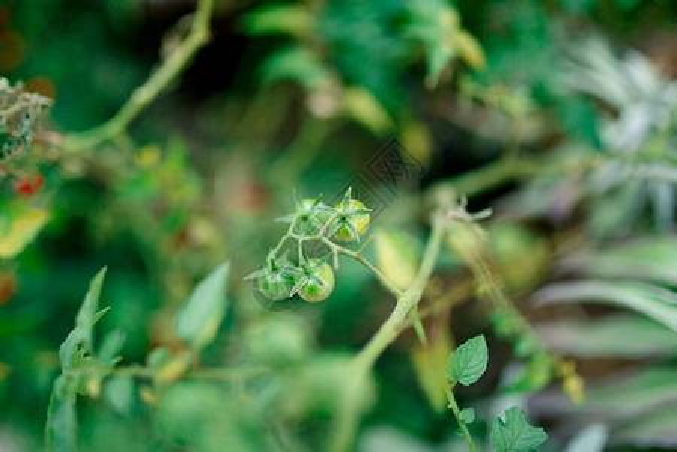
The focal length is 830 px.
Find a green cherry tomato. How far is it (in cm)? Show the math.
Pixel: (316, 287)
Opposite edges: (307, 300), (330, 267)
Size in pixels = √((330 - 307)² + (300 - 267)²) = 40 px
Real size ≈ 1.5 cm
Distance from the camera = focal length · real size / size in pixels = 830 · 1.5 / 40 = 31.1 cm
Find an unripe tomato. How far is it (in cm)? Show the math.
Pixel: (352, 219)
Opposite edges: (345, 240), (358, 201)
Size in pixels = √((358 - 345)² + (240 - 201)²) = 41 px
Real size ≈ 1.6 cm
Distance from the camera = focal length · real size / size in pixels = 830 · 1.6 / 41 = 32.4 cm
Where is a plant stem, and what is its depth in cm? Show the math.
Pixel: (188, 374)
Opposite edges: (63, 371), (265, 372)
Size in pixels = √((265 - 63)² + (372 - 371)²) = 202 px
Real size ≈ 9.7 cm
Distance from the camera = focal length · real size / size in pixels = 830 · 9.7 / 202 = 39.9 cm
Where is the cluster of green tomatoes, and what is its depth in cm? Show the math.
Pixel: (307, 267)
Opposite edges: (270, 299), (352, 199)
Size in pixels = √((352 - 270)² + (299 - 199)²) = 129 px
Real size ≈ 5.0 cm
Distance from the camera = focal length · real size / size in pixels = 830 · 5.0 / 129 = 32.2 cm
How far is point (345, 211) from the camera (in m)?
0.32
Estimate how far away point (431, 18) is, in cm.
52.8
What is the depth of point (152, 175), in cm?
52.9
